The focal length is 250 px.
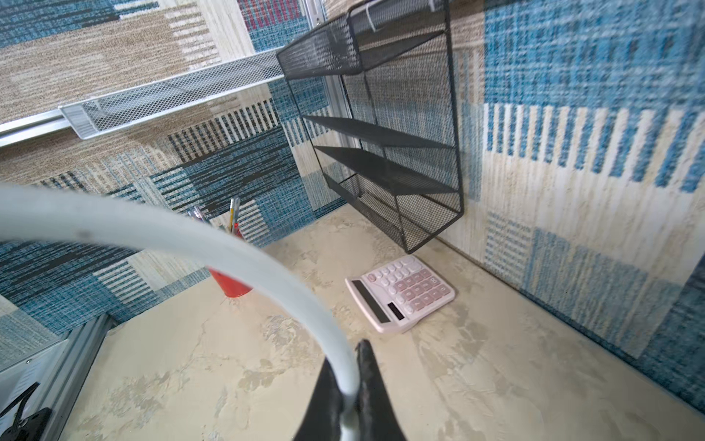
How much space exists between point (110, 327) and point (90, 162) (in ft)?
1.252

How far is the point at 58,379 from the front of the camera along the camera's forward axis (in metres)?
0.485

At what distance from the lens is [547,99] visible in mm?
262

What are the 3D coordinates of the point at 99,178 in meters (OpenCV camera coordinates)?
(-0.528, -0.078, 0.524)

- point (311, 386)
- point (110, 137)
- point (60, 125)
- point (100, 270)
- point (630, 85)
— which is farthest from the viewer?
point (100, 270)

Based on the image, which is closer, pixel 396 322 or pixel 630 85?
pixel 630 85

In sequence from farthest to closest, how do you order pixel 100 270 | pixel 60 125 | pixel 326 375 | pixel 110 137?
1. pixel 100 270
2. pixel 110 137
3. pixel 60 125
4. pixel 326 375

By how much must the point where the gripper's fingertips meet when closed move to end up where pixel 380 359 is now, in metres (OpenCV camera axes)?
(0.045, 0.136, 0.258)

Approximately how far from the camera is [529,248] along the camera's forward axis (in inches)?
13.89

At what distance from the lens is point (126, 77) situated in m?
0.485

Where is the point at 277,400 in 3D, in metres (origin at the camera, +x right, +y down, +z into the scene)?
(-0.099, 0.238, 0.348)

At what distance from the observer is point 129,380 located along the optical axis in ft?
1.452

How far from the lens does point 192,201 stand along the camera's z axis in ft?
2.019

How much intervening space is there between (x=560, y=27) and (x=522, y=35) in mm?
34

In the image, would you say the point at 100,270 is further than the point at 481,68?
Yes

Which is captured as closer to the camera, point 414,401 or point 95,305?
point 414,401

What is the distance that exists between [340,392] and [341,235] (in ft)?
1.784

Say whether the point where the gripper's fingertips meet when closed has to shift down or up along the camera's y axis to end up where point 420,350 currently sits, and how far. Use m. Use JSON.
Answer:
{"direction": "down", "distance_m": 0.123}

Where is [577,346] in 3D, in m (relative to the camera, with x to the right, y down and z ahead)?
(0.279, 0.146, 0.302)

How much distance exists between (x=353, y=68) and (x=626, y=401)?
43.0cm

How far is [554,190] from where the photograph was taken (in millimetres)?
294

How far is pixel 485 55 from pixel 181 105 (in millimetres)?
539

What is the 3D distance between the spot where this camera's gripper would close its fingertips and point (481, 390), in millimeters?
289

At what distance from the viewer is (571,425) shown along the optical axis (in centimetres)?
25.1

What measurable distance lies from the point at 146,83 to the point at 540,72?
0.633 meters

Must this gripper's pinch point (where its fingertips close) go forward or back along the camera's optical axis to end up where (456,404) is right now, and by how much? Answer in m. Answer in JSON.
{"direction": "forward", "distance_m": 0.194}

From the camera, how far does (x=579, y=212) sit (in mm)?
279
